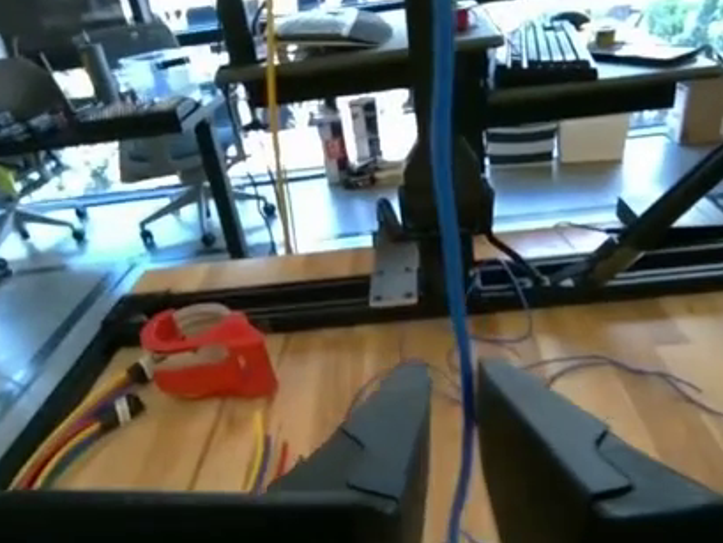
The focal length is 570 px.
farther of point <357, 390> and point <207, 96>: Point <207, 96>
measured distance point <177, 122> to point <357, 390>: 1654 mm
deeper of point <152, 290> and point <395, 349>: Point <152, 290>
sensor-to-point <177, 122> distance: 1941 mm
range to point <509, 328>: 574 mm
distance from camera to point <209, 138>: 2271 mm
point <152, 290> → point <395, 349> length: 345 mm
